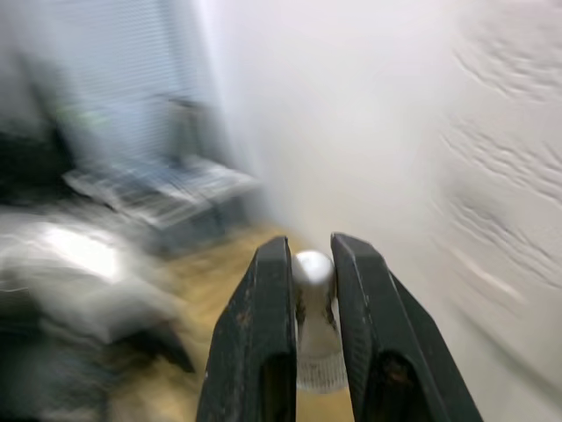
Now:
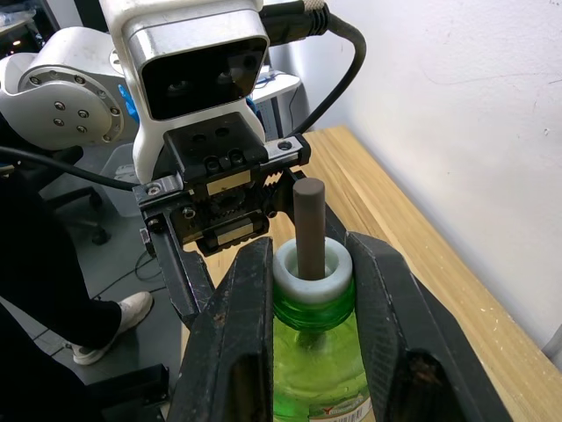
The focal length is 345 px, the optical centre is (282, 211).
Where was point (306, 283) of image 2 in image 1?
moved
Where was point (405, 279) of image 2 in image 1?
on the gripper
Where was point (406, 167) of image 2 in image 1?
hidden
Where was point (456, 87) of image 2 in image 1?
[369, 207]
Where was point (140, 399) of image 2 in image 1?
out of view
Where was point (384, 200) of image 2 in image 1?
hidden
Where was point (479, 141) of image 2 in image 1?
[393, 253]
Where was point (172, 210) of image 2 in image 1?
moved
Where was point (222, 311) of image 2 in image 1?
on the gripper
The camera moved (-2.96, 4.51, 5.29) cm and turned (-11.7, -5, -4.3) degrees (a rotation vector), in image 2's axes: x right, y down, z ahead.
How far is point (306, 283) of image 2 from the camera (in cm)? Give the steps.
Same point in image 1: it moved, so can't triangulate
Estimated depth ≈ 8.6 cm
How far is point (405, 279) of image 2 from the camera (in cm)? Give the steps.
Same point in image 1: it moves with the camera, so can't triangulate
Estimated depth ≈ 7.2 cm
